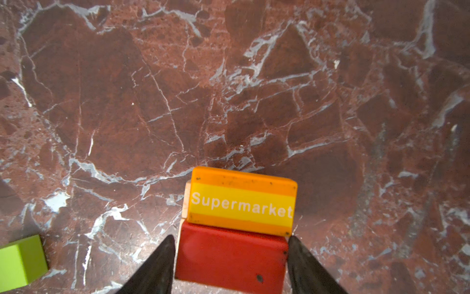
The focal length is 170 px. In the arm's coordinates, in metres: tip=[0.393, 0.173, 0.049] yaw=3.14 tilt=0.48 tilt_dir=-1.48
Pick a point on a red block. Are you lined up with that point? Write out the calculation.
Red block: pixel (229, 256)
Spot straight below the gripper: (227, 243)
Offset right in the image ≈ 0.001 m
Offset up in the image ≈ -0.004 m
Image right, in the arm's axes = (cos(yaw), sin(yaw)) = (cos(3.14), sin(3.14)) = (-1.000, 0.002)
Image up, in the arm's axes = (-sin(yaw), cos(yaw)) = (-0.002, -1.000)
Move = offset right × image right + offset up × image up = 0.001 × (-1.000, 0.002) + (-0.004) × (-0.002, -1.000) = (-0.001, 0.004) m
New position = tip + move = (0.393, 0.173) + (-0.001, 0.004) = (0.392, 0.177) m
Distance to move = √((-0.001)² + 0.004²) = 0.004 m
Lined up (within 0.02 m)? 0.004 < 0.02, so yes
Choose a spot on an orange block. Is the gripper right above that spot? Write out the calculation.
Orange block: pixel (241, 201)
Spot straight below the gripper: (227, 243)
Offset right in the image ≈ 0.008 m
Offset up in the image ≈ 0.023 m
Image right, in the arm's axes = (cos(yaw), sin(yaw)) = (cos(3.14), sin(3.14)) = (-1.000, 0.002)
Image up, in the arm's axes = (-sin(yaw), cos(yaw)) = (-0.002, -1.000)
Move = offset right × image right + offset up × image up = 0.008 × (-1.000, 0.002) + 0.023 × (-0.002, -1.000) = (-0.008, -0.023) m
New position = tip + move = (0.393, 0.173) + (-0.008, -0.023) = (0.385, 0.150) m
Distance to move = √((-0.008)² + (-0.023)²) = 0.024 m
Lined up (within 0.02 m)? 0.024 ≥ 0.02, so no
